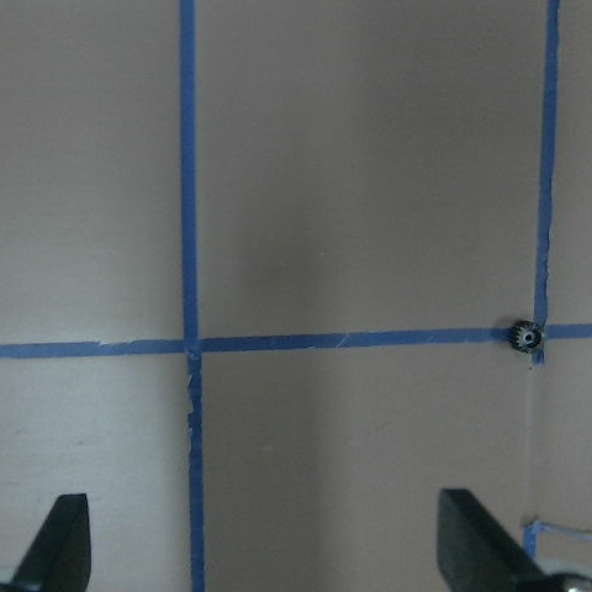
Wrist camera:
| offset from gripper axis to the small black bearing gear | 20.0cm right, then 0.7cm up |
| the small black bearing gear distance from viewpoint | 39.4cm |
